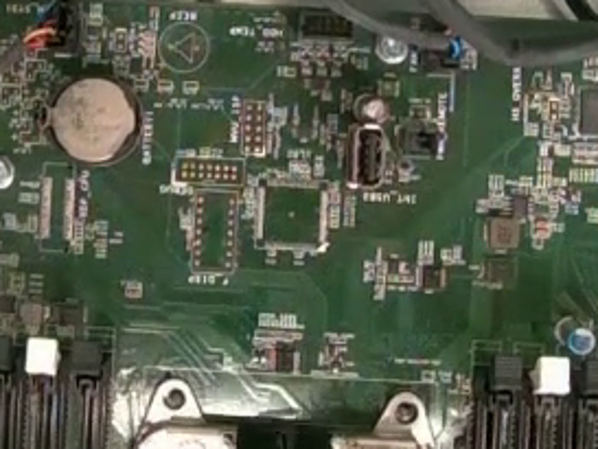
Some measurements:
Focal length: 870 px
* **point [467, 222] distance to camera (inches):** 8
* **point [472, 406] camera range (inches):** 9
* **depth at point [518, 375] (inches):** 8
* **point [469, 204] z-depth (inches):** 8
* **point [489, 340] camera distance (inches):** 9
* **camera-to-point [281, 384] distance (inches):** 8
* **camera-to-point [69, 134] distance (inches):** 8
